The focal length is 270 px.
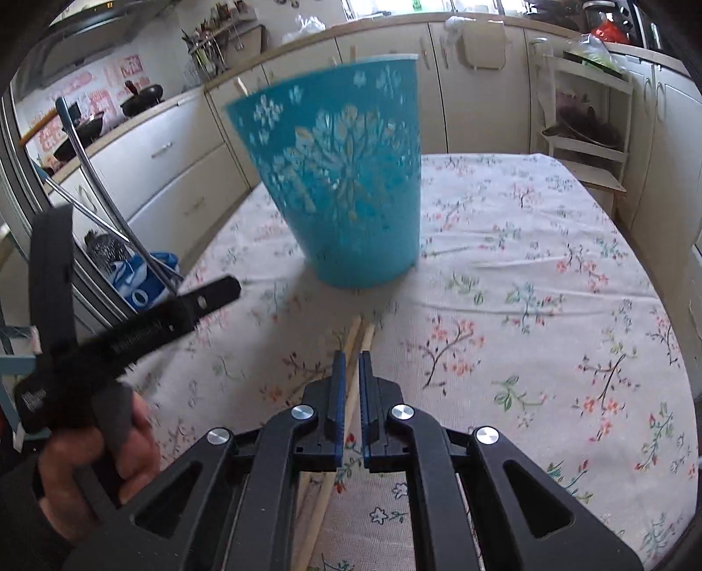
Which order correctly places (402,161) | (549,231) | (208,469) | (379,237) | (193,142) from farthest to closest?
(193,142) > (549,231) > (379,237) > (402,161) > (208,469)

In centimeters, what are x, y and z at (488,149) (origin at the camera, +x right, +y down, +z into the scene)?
(56.8, -60.3, 90.6)

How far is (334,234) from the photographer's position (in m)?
0.171

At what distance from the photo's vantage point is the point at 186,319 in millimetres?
107

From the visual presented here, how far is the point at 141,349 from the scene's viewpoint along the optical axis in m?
0.093

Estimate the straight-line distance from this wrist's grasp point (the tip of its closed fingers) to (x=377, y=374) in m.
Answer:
0.037

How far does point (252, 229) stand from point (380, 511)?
0.322 metres

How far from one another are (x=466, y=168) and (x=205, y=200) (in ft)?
4.157

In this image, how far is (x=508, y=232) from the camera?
214 mm

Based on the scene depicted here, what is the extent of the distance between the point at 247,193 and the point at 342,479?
1618 millimetres

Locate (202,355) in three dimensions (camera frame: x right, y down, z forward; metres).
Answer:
(-0.127, 0.052, 0.199)

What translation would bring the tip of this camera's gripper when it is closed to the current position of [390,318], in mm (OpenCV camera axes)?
(25, -20, 58)

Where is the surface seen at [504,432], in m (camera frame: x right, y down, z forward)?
(0.082, 0.075, 0.115)

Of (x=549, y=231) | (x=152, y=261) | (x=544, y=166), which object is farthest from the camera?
(x=152, y=261)

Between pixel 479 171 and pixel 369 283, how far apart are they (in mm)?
230

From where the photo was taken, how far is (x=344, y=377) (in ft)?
0.330

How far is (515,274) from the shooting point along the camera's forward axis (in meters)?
0.183

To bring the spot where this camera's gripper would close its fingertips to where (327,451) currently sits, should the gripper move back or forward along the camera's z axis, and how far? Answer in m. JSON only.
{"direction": "back", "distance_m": 0.062}

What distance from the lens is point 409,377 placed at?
0.155 m

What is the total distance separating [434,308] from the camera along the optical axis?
0.184 m

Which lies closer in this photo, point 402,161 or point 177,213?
point 402,161

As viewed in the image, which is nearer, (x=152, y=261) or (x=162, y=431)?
(x=162, y=431)

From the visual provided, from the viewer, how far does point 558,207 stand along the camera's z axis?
0.220 meters

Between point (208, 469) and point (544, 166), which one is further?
point (544, 166)

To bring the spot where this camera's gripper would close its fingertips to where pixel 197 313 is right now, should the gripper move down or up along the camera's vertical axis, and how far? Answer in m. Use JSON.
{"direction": "up", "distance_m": 0.026}

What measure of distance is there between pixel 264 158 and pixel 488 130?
1091 mm

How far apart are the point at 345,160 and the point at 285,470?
13.7cm
